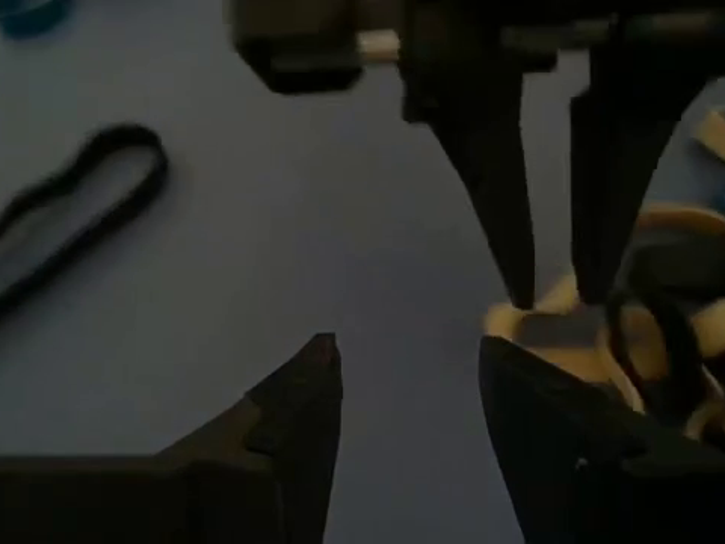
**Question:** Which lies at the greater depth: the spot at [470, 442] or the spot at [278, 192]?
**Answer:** The spot at [278, 192].

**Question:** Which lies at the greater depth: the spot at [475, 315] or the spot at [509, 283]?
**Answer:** The spot at [475, 315].

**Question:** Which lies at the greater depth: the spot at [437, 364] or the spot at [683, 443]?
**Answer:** The spot at [437, 364].

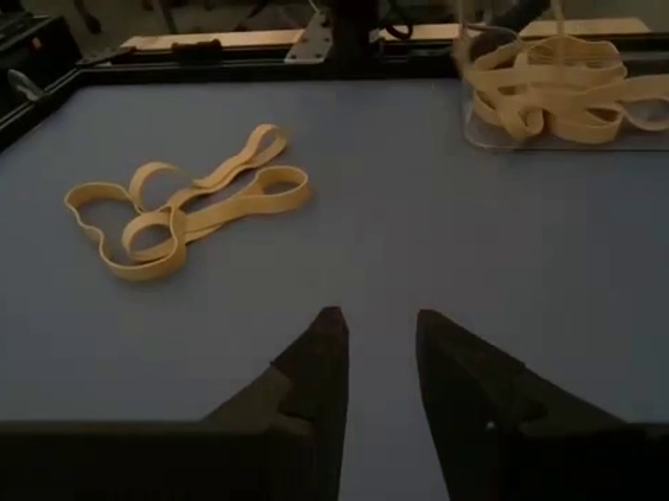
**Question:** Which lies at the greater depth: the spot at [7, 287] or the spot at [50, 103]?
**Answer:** The spot at [50, 103].

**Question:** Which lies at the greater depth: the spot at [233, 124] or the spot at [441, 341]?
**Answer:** The spot at [233, 124].

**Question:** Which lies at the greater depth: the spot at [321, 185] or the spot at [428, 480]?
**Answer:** The spot at [321, 185].

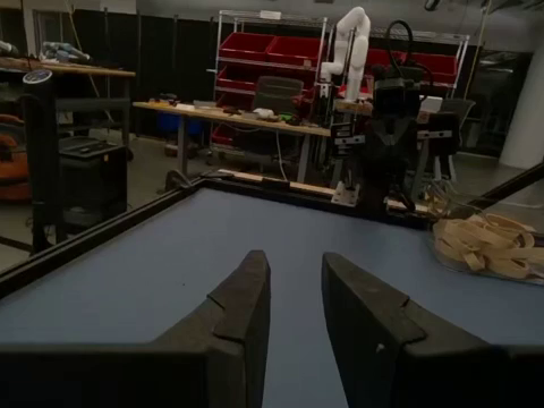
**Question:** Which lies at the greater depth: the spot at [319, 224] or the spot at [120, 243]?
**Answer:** The spot at [319, 224].

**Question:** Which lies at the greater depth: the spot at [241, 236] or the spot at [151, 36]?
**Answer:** The spot at [151, 36].

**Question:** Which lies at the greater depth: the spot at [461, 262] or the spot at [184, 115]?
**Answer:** The spot at [184, 115].

